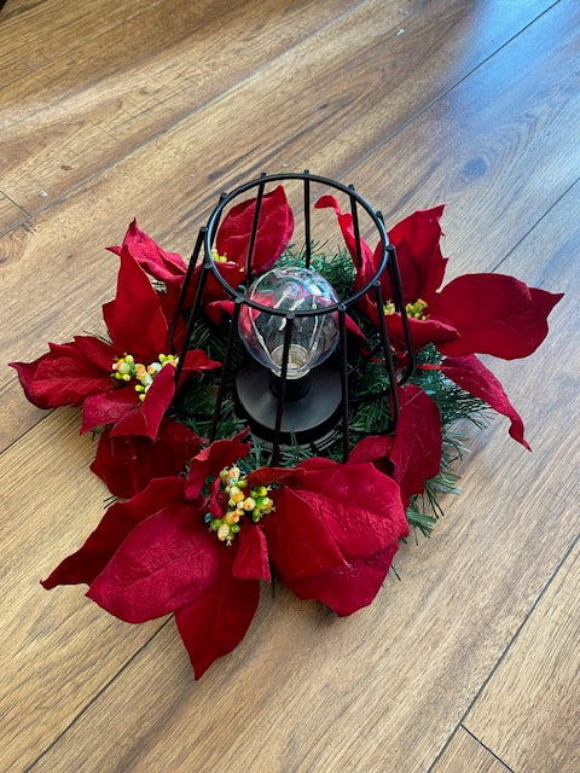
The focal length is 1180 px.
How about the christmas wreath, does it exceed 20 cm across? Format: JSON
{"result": true}
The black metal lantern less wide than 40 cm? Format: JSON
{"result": true}
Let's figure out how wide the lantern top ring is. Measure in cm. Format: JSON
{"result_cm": 12.3}
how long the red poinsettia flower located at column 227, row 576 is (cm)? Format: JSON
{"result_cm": 24.9}
